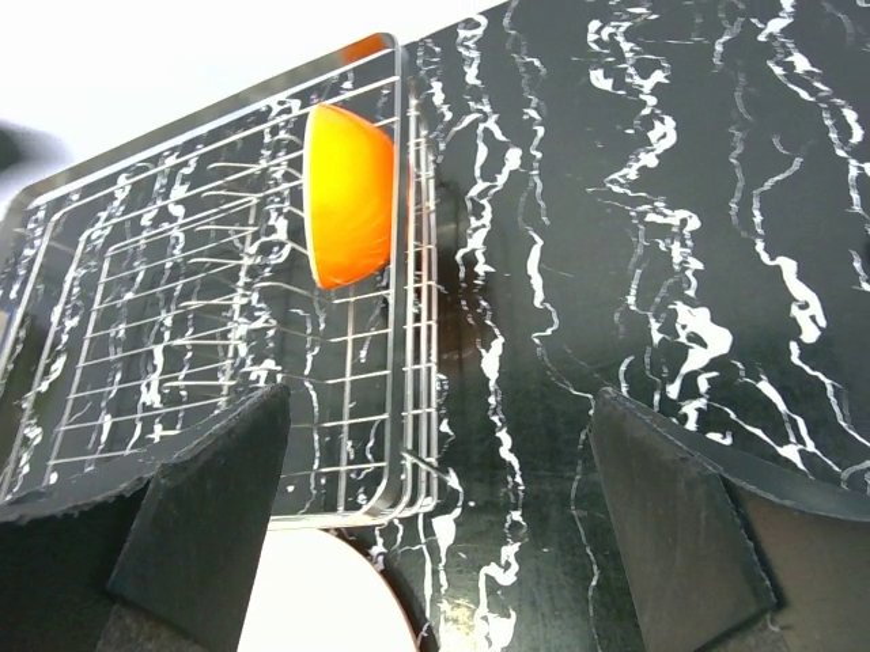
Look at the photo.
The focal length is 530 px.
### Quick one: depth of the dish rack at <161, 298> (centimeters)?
52.0 centimeters

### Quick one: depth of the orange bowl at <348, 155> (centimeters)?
29.8 centimeters

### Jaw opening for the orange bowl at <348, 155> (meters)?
0.051 meters

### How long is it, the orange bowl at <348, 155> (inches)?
4.0 inches

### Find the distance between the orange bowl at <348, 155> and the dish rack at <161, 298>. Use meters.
0.322 meters

